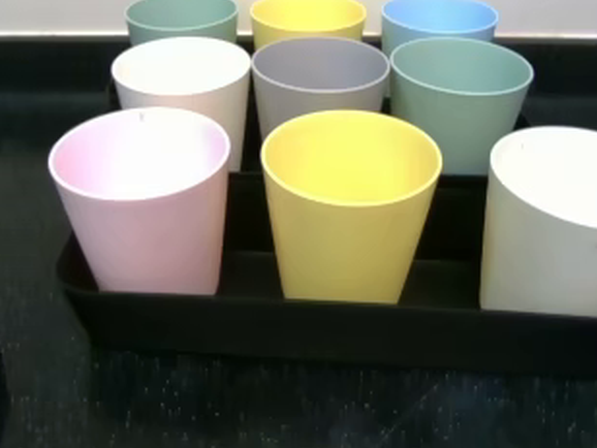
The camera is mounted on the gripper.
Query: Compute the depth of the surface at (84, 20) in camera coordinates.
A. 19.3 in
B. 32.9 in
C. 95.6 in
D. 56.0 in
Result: A
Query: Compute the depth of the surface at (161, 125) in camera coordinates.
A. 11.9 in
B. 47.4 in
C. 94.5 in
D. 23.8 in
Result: A
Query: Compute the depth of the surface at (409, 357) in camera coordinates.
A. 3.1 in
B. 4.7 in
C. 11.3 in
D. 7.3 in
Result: C
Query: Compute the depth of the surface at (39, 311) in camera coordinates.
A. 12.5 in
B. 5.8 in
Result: A
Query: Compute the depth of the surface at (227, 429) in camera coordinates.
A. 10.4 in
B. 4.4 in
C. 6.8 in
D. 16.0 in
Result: A
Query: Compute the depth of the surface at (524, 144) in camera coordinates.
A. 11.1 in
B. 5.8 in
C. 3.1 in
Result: A
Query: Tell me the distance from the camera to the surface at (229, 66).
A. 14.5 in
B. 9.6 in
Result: A
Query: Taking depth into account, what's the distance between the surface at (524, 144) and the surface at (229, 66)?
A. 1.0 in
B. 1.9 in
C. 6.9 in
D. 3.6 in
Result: C
